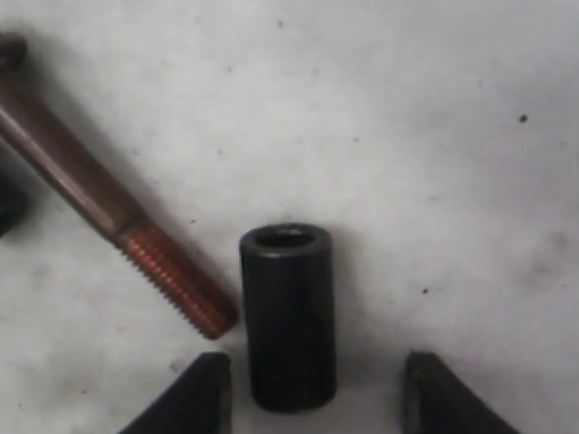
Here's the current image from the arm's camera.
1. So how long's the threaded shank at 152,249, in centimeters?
2.8 centimeters
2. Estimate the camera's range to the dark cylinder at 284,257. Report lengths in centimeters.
10.2 centimeters
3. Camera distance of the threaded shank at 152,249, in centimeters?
11.2 centimeters
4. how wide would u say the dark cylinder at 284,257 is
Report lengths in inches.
0.7 inches
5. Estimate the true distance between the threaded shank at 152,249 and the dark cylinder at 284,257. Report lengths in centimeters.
2.9 centimeters
